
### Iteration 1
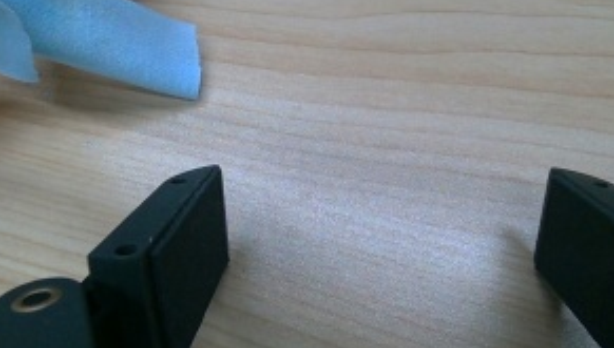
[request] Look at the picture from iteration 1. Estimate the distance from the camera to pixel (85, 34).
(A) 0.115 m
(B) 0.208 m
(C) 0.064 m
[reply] (A)

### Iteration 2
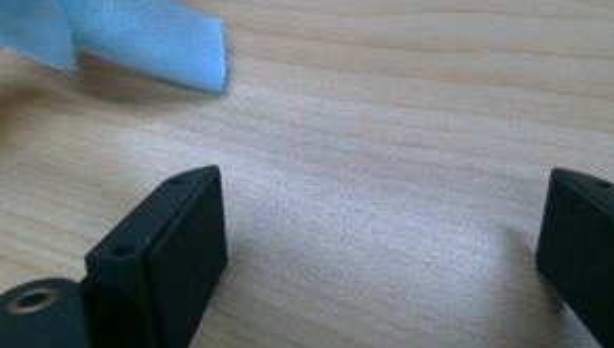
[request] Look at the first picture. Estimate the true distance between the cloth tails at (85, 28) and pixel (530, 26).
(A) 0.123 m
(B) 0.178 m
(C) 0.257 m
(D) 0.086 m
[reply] (A)
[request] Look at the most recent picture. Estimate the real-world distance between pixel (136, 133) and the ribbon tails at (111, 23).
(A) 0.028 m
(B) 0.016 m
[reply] (A)

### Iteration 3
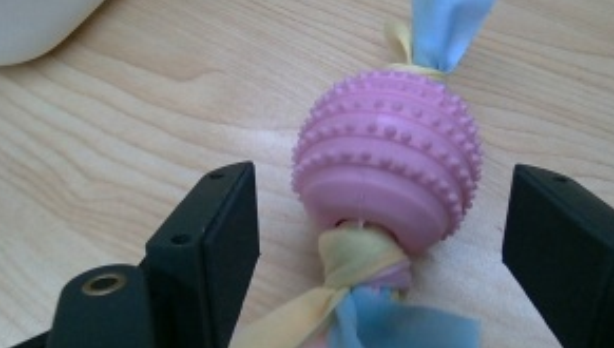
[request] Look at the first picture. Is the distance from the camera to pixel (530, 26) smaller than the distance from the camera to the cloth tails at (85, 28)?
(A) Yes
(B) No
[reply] (B)
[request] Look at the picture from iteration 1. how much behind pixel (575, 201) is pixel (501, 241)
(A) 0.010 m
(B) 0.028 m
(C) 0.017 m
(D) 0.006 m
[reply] (B)
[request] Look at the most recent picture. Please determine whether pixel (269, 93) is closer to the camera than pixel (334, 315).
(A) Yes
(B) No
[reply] (B)
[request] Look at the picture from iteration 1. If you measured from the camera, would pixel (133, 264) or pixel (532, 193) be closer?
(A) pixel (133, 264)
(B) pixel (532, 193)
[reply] (A)
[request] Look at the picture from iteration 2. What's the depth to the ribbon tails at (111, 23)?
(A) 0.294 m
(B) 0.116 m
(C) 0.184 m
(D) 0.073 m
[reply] (B)
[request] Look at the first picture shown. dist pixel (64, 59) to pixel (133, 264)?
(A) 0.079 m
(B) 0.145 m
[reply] (A)
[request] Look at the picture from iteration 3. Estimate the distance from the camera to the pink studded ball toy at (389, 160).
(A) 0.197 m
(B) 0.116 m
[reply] (B)
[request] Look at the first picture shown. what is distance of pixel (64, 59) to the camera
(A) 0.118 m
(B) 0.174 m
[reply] (A)
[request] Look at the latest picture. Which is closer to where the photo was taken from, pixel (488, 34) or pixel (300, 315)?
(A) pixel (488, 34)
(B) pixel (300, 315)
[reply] (B)
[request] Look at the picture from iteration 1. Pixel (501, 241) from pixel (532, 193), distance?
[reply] 0.016 m.
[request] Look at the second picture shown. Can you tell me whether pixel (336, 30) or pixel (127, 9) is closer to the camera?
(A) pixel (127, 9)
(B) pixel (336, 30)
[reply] (A)
